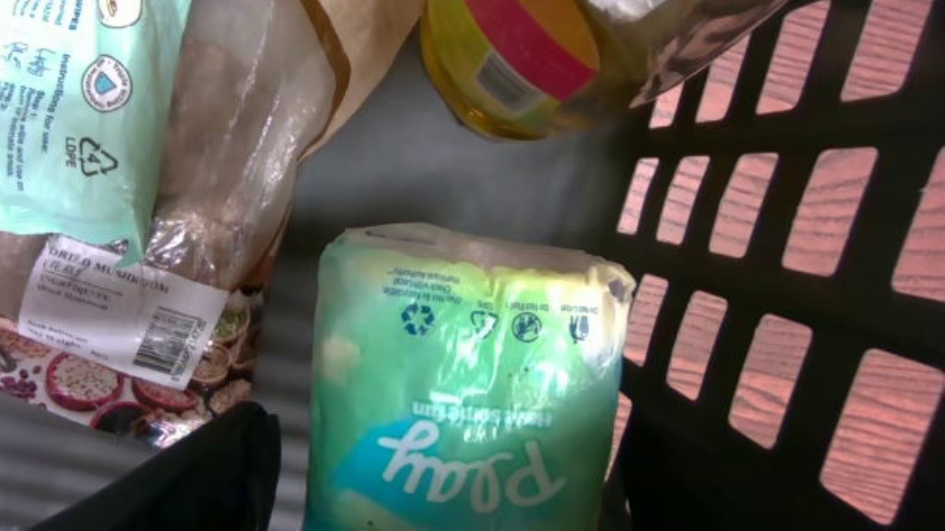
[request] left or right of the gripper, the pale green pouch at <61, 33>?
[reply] The answer is left.
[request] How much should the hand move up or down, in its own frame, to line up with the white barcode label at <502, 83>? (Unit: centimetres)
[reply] Move the gripper 5.5 cm up.
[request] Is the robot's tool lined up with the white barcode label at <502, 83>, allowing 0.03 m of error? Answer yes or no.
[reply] No.
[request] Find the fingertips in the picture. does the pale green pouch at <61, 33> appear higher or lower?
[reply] The pale green pouch at <61, 33> is higher in the picture.
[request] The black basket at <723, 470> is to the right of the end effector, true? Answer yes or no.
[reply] Yes.
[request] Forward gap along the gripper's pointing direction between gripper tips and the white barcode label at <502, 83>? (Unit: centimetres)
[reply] 5.8 cm or so.
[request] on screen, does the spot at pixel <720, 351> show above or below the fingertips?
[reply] The spot at pixel <720, 351> appears above the fingertips in the camera image.
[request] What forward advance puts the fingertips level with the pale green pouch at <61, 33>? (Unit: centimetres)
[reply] Something like 5.1 cm.
